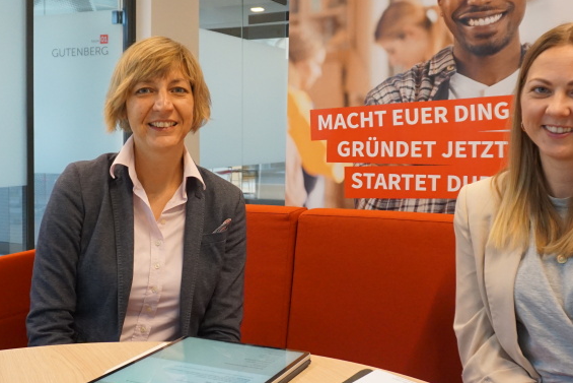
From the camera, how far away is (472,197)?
1.67 metres

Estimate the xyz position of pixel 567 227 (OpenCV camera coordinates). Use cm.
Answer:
(63, 8, 155)

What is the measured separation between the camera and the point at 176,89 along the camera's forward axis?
1.83m

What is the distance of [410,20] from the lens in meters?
3.17

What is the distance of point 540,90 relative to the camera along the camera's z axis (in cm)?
156

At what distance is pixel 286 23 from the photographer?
8141 mm

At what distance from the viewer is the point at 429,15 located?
10.3ft

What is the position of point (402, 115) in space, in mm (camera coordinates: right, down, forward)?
(543, -363, 3188)

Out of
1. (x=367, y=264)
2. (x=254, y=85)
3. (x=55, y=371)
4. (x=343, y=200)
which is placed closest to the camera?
(x=55, y=371)

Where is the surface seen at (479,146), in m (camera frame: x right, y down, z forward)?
(0.86, -0.20, 3.04)

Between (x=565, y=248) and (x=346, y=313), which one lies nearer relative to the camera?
(x=565, y=248)

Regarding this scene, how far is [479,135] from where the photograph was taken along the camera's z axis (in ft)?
9.99

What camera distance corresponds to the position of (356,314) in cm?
210

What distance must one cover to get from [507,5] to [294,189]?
1.31 m

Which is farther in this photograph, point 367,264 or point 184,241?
point 367,264

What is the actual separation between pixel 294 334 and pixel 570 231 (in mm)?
986

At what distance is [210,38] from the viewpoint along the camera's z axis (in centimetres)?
674

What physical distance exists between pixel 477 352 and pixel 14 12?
3.98 meters

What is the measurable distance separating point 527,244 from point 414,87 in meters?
1.73

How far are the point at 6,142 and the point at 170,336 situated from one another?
3.20 meters

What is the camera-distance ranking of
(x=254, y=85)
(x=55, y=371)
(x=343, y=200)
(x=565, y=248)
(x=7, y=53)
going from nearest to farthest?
(x=55, y=371)
(x=565, y=248)
(x=343, y=200)
(x=7, y=53)
(x=254, y=85)

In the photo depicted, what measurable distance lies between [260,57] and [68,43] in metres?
2.94
